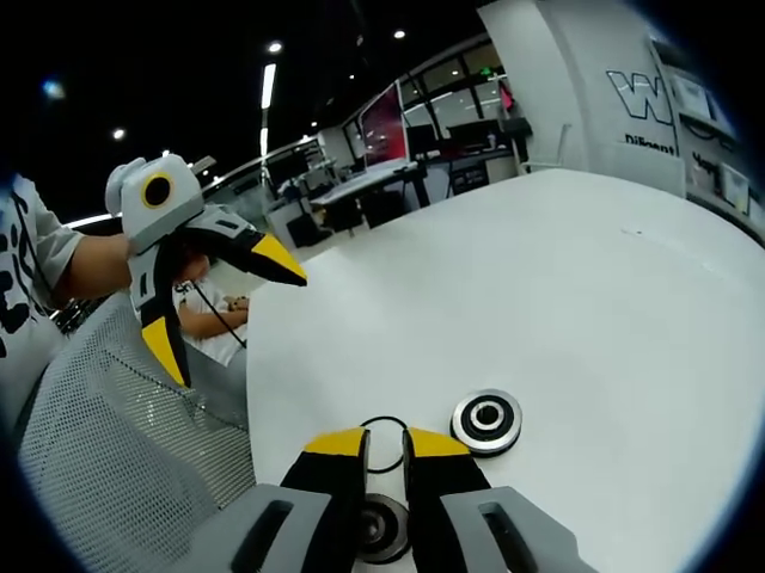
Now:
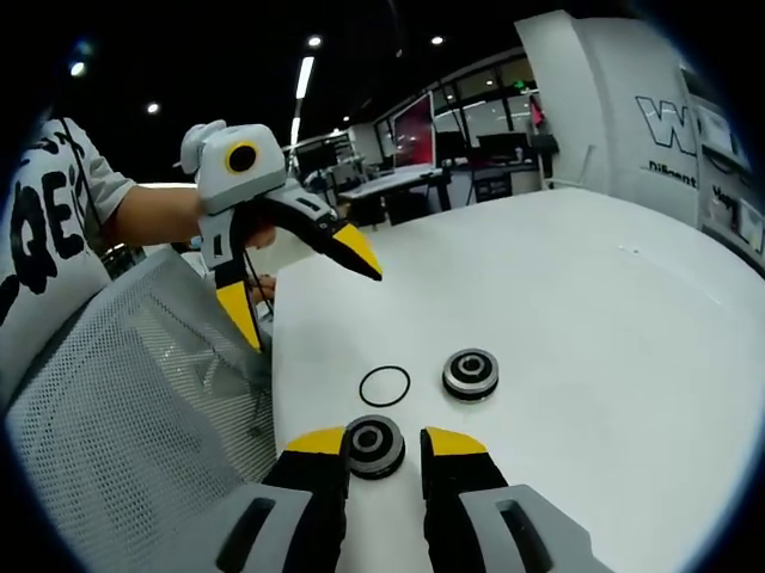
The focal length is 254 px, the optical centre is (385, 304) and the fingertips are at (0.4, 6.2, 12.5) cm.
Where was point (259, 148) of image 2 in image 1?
[173, 178]
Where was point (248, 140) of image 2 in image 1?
[160, 171]
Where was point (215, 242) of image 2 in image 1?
[141, 282]
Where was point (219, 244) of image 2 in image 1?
[144, 282]
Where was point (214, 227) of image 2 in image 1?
[141, 266]
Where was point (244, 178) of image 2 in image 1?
[163, 211]
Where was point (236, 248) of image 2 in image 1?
[160, 284]
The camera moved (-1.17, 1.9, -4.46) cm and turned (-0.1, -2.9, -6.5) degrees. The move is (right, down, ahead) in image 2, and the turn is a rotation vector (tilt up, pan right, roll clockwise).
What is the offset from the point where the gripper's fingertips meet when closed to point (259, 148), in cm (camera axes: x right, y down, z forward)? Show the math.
Same point in image 1: (173, 178)
Lens distortion: too large to triangulate
Depth by eye ≈ 15.1 cm
Right of the camera ≈ -9.6 cm
Down from the camera ≈ -12.0 cm
Offset = (right, down, depth) - fingertips = (-9.6, -12.0, 15.1) - (0.4, 6.2, 12.5) = (-10.0, -18.2, 2.6) cm
If I closed now, would that point be between the fingertips? no
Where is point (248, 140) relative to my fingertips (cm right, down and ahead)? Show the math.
Same point in image 1: (160, 171)
Lens distortion: too large to triangulate
Depth by eye ≈ 14.0 cm
Right of the camera ≈ -10.3 cm
Down from the camera ≈ -12.3 cm
Offset = (right, down, depth) - fingertips = (-10.3, -12.3, 14.0) - (0.4, 6.2, 12.5) = (-10.7, -18.5, 1.5) cm
If I closed now, would that point be between the fingertips? no
